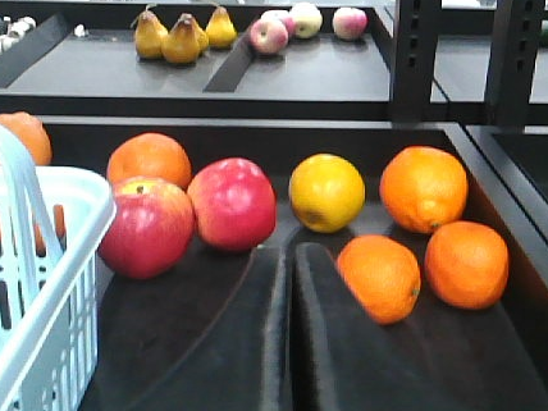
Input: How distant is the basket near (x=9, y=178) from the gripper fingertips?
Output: Close to 24.5 cm.
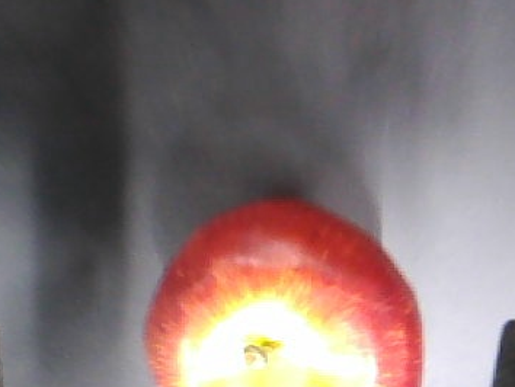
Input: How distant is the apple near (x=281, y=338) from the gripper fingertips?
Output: Close to 4.9 cm.
